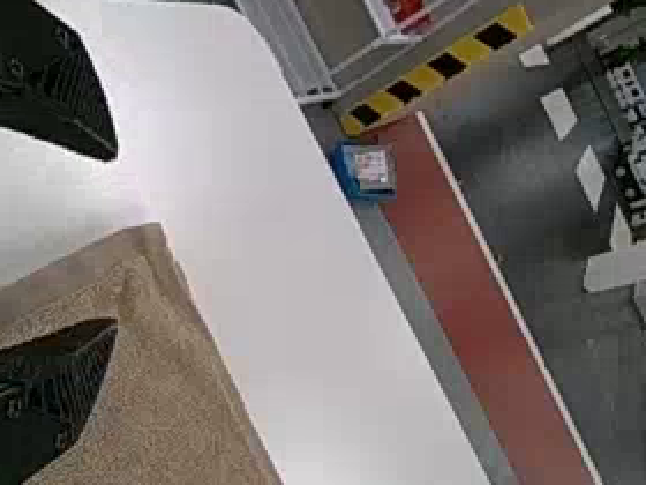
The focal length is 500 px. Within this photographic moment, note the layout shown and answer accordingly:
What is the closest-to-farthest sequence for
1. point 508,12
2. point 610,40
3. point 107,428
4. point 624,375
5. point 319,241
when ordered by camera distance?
point 107,428, point 319,241, point 508,12, point 624,375, point 610,40

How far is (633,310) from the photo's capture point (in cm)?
549.1

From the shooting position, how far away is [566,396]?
3180mm

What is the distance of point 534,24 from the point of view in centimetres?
168.6

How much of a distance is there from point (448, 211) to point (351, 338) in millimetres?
2507

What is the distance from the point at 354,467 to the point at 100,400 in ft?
0.60

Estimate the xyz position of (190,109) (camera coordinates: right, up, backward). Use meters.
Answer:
(-0.088, 0.088, -0.327)

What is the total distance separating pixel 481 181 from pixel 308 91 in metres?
1.84

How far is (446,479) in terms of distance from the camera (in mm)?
400

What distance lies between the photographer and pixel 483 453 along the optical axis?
2.11 meters

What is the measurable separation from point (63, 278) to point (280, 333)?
5.67 inches

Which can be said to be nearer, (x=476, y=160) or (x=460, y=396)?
(x=460, y=396)

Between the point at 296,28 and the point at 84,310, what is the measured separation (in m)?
1.97

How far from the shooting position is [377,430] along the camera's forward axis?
35.8 cm

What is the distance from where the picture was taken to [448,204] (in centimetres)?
280.0

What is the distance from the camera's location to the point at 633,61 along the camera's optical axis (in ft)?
36.30

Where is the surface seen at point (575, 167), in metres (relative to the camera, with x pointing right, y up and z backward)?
(2.962, 0.885, -6.013)

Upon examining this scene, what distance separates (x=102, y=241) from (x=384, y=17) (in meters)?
1.55

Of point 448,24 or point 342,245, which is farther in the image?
point 448,24

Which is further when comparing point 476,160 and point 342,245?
point 476,160

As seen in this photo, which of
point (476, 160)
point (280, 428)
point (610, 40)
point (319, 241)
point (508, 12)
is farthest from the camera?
point (610, 40)

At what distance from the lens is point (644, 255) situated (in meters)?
4.30

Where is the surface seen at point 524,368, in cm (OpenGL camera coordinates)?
(110.7, -69.2, -281.2)
